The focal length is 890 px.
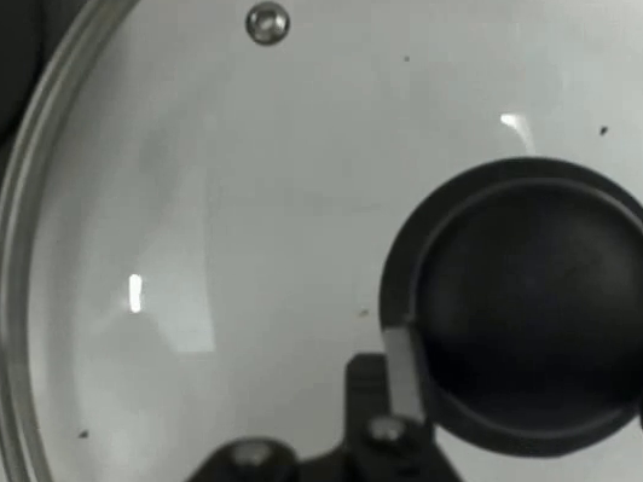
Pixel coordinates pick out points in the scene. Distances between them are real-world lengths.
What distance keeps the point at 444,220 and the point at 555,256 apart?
0.068 feet

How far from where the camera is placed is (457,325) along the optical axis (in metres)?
0.155

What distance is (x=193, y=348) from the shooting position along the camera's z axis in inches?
8.94

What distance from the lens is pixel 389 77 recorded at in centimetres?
22.5

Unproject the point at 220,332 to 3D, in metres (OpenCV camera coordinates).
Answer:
(-0.025, 0.023, 0.226)

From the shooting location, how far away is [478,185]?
6.28 inches

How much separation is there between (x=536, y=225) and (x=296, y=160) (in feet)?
0.282

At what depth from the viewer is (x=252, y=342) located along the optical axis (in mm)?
225

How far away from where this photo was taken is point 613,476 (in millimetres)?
243

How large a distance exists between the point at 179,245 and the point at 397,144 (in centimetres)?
6.1

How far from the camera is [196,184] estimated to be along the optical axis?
0.751 ft

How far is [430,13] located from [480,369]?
108 millimetres

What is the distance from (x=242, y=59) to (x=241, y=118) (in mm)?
15

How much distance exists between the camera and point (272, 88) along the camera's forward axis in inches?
8.99

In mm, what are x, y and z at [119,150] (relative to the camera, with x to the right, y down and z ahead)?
(-50, -22, 224)

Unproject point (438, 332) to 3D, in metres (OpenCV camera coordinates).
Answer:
(0.021, 0.016, 0.155)

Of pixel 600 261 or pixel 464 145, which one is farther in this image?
pixel 464 145

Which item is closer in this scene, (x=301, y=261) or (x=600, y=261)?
(x=600, y=261)

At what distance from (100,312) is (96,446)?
0.135ft

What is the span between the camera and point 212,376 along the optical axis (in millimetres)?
228
